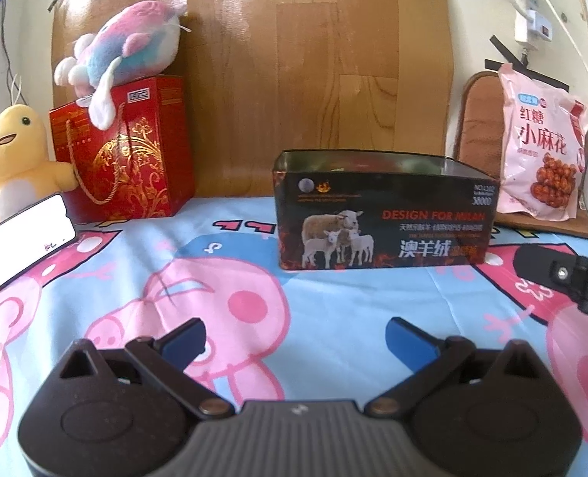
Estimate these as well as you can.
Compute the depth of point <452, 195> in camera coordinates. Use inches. 8.0 in
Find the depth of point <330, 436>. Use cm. 4.8 cm
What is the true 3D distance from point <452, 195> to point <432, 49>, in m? 0.279 m
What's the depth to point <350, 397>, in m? 0.129 m
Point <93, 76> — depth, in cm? 25.2 cm
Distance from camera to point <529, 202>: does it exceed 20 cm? yes
